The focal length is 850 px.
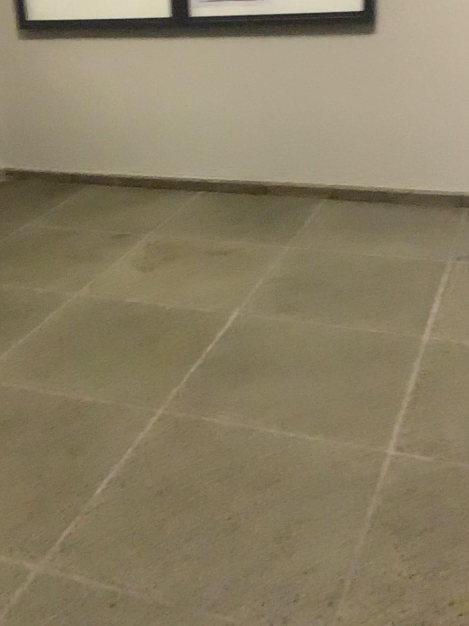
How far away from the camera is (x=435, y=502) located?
2183 millimetres

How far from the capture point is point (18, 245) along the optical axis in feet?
12.8

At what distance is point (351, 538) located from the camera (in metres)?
2.07

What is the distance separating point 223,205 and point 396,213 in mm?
852

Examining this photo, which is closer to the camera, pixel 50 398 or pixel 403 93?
pixel 50 398

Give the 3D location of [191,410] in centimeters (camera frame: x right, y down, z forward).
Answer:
(-13, 29, 259)

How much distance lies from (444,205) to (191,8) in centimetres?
158

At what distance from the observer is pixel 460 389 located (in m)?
2.64

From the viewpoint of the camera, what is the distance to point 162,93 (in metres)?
4.41

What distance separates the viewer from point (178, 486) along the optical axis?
227 cm

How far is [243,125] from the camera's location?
4.35m

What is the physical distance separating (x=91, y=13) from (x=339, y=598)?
343 cm

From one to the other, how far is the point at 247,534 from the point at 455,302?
4.82 feet

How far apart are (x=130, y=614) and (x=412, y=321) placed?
1.58 m

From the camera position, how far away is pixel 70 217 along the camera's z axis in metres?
4.22

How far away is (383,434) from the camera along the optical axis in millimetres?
2450

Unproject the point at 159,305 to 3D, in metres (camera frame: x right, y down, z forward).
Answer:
(-0.29, -0.03, 3.25)

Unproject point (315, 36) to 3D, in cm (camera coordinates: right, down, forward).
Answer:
(39, -133, 404)

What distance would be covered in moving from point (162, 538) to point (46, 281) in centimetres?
169
